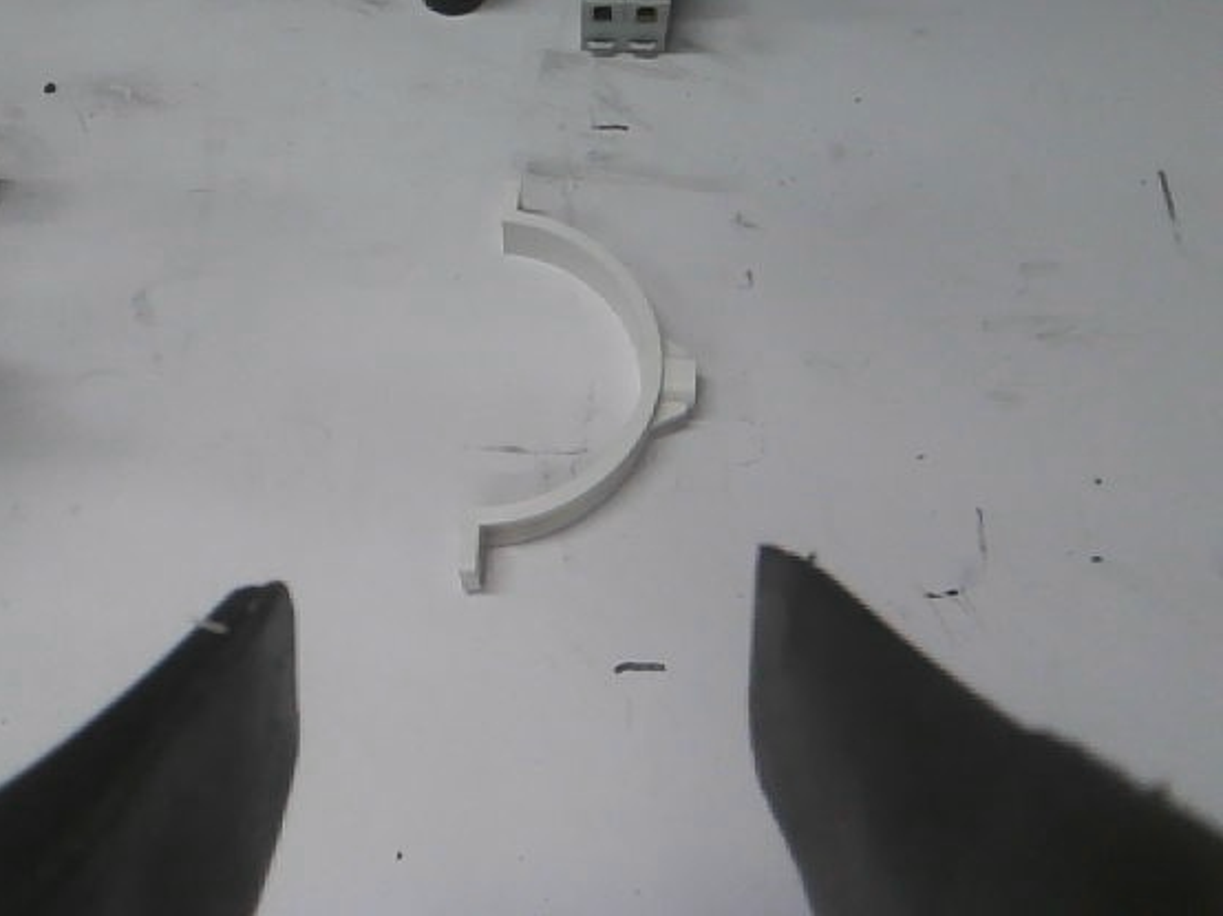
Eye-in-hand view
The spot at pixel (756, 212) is 0.000 m above the table.
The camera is 0.338 m above the table.
